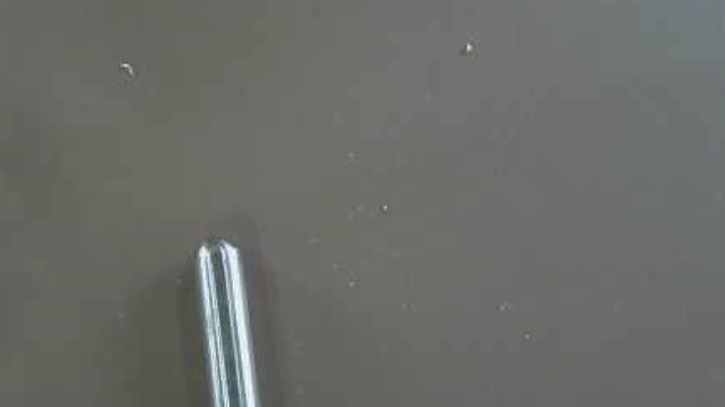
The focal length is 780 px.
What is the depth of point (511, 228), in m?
0.388
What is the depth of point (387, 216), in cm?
38.7
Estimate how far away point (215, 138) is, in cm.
39.3
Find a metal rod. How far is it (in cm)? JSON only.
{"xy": [223, 298], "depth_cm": 36.6}
